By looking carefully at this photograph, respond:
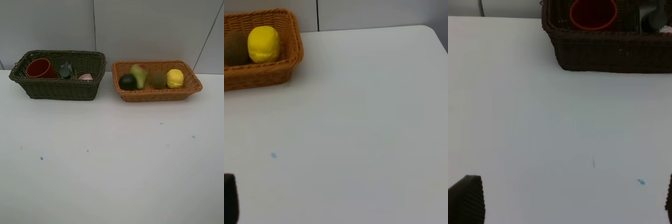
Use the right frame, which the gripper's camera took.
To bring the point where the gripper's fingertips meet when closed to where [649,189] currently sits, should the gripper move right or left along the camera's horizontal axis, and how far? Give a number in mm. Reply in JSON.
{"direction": "right", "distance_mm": 121}

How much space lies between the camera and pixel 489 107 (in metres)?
0.415

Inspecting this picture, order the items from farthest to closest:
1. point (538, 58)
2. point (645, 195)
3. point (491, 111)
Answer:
point (538, 58), point (491, 111), point (645, 195)

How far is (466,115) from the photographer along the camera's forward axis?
15.86 inches

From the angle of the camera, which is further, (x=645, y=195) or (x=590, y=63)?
(x=590, y=63)

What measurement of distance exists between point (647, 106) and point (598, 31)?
167 millimetres

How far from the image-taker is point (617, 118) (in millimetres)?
411

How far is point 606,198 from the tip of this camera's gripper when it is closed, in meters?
0.248

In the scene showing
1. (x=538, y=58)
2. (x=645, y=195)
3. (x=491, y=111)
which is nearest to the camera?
(x=645, y=195)

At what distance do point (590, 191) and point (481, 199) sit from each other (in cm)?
25.7

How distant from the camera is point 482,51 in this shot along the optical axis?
507 millimetres

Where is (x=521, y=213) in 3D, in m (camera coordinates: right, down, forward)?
(-0.050, 0.133, 0.312)

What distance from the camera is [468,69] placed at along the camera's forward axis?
1.547 ft

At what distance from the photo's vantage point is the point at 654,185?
0.341m

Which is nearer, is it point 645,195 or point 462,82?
point 645,195

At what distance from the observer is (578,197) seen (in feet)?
1.073

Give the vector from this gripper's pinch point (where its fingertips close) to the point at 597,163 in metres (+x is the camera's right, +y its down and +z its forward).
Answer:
(0.050, 0.047, 0.255)

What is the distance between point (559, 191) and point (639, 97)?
234 millimetres

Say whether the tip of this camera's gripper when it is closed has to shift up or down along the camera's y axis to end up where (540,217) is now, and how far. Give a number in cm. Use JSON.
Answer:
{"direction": "down", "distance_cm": 10.6}

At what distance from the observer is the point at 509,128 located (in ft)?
1.279

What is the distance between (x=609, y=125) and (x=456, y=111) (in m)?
0.267

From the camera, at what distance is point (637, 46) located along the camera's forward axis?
0.407m

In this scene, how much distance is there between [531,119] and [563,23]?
27.2 centimetres

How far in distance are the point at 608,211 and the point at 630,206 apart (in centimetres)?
3.2

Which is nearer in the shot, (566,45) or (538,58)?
(566,45)

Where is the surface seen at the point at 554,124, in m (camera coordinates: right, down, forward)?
(-0.010, 0.021, 0.398)

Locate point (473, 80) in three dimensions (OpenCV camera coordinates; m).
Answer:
(-0.170, -0.062, 0.453)
